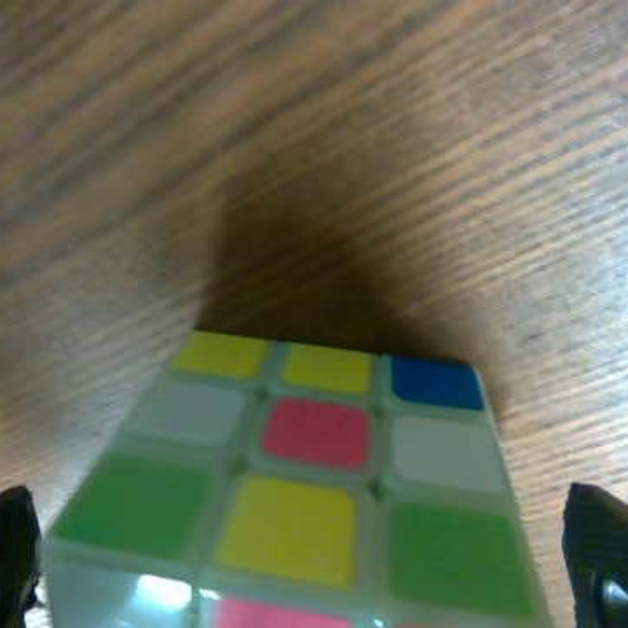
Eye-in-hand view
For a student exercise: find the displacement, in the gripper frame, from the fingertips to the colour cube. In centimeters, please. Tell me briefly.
0.1 cm to the right, 1.9 cm up and 1.7 cm back to reach the colour cube.
